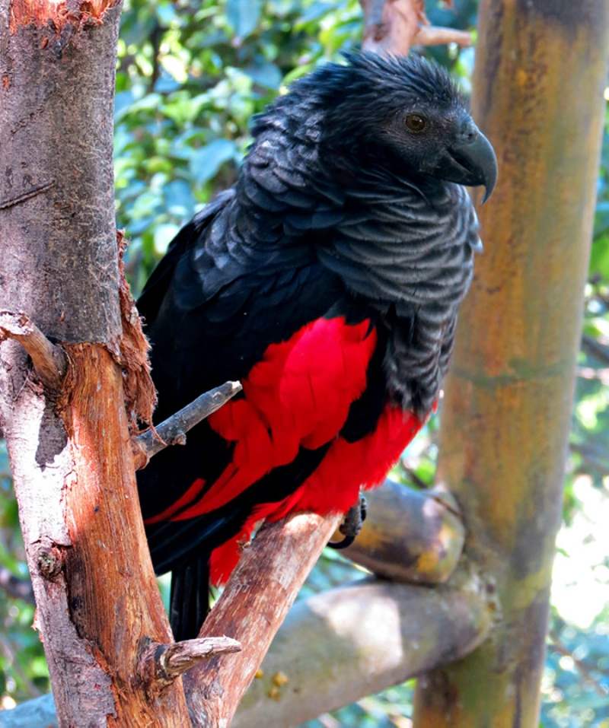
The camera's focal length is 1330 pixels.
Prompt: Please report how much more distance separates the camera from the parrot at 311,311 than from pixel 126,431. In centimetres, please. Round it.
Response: 21 centimetres.

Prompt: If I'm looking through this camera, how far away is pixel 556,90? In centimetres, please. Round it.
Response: 93 centimetres.

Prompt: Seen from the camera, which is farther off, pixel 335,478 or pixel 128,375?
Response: Pixel 335,478.

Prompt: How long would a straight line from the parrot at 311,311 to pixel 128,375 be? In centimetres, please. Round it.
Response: 22 centimetres.

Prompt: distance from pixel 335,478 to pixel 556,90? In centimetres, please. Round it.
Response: 32 centimetres.

